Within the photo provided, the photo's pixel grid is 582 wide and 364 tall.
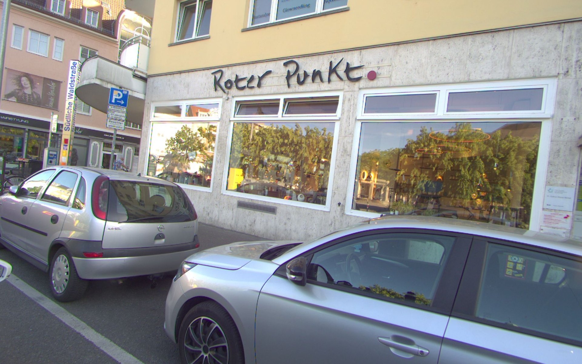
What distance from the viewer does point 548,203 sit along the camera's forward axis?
4.73 metres

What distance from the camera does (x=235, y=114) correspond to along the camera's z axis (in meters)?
8.22

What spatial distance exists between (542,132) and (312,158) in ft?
25.3

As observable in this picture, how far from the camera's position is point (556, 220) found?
15.4 ft

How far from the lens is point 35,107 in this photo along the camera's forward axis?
2167 cm

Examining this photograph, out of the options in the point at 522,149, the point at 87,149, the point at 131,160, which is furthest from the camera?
the point at 131,160

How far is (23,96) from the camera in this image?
21.2 meters

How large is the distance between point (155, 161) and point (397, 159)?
869 centimetres

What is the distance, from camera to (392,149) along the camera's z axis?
37.0 ft

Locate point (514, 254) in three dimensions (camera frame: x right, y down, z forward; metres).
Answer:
(1.15, 0.32, 1.56)

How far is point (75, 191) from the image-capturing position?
11.1ft

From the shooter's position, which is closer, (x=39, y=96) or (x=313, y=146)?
(x=313, y=146)

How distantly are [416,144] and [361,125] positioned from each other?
9.17 m

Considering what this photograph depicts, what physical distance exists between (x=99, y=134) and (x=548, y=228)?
2802 centimetres

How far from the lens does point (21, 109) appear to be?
21219 mm

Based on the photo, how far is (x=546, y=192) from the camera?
4745 mm

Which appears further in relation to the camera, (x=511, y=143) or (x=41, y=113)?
(x=41, y=113)

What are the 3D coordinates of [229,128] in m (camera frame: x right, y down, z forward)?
(-1.73, -1.64, 8.25)

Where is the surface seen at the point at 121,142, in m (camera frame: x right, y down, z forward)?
(-14.39, -3.84, 25.21)

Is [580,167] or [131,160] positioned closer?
[580,167]

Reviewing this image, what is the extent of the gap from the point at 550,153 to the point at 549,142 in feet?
0.57

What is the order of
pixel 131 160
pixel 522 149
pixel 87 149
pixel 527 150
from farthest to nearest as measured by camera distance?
pixel 131 160 > pixel 87 149 > pixel 522 149 > pixel 527 150

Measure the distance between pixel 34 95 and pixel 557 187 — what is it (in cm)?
2905
